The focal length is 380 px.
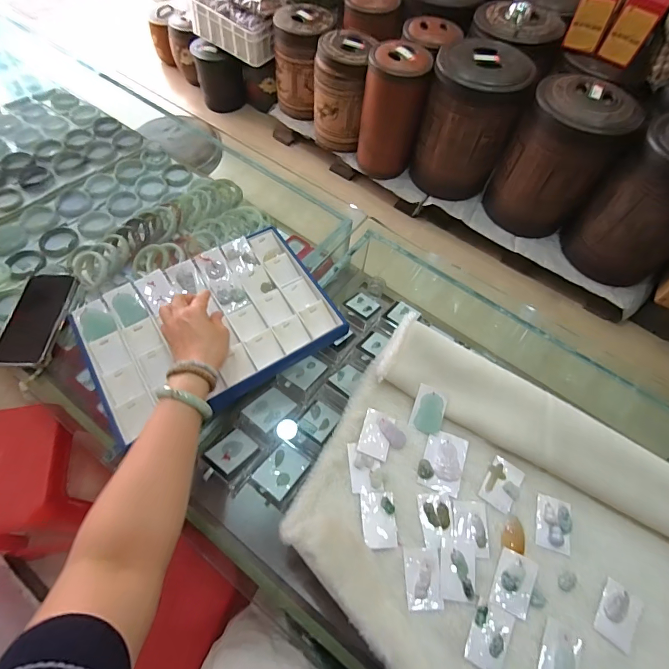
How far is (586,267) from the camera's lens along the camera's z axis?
1.61 meters

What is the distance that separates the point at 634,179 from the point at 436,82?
31.41 inches

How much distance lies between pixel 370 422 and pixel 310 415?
0.427 ft

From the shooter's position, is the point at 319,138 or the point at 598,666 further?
the point at 319,138

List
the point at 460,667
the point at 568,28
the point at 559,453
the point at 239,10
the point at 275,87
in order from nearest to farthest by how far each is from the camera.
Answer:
1. the point at 460,667
2. the point at 559,453
3. the point at 568,28
4. the point at 239,10
5. the point at 275,87

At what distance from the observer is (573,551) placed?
481 mm

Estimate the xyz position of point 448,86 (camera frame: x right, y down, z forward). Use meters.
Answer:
(0.428, -0.925, 1.420)

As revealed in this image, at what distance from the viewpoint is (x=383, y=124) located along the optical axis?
165.9cm

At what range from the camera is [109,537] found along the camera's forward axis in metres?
0.33

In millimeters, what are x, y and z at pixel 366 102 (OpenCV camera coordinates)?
(135, -992, 1623)

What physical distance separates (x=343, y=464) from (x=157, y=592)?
0.25 meters

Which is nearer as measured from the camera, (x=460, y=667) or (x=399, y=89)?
(x=460, y=667)

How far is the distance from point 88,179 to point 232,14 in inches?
58.56

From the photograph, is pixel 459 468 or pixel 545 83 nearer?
pixel 459 468

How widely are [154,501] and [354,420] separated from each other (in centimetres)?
26.7

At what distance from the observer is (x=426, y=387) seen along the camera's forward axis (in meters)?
0.55

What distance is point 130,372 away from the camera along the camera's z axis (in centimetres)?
54.8

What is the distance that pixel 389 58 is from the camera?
57.26 inches

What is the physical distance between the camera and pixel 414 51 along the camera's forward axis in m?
1.48

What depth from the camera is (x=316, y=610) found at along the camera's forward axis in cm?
51.6

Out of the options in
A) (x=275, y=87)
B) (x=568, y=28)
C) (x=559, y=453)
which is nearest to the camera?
(x=559, y=453)

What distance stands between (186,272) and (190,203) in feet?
0.88

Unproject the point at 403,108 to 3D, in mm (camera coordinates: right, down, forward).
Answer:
(290, -944, 1590)
